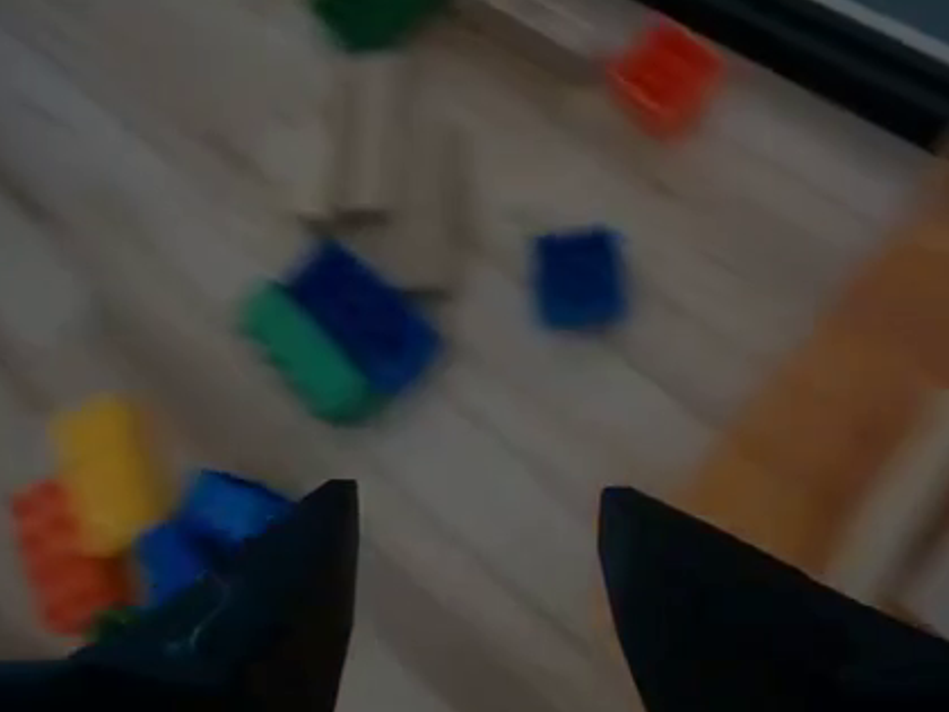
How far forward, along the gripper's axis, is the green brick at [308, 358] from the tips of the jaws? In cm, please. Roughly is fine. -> 17 centimeters
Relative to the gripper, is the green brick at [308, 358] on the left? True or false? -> true
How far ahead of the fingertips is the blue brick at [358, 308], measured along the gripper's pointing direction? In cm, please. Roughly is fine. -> 18 centimeters
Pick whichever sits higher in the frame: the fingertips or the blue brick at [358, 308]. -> the blue brick at [358, 308]
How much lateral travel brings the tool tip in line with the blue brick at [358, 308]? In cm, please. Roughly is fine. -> left by 3 centimeters
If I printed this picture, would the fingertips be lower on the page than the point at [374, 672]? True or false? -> false
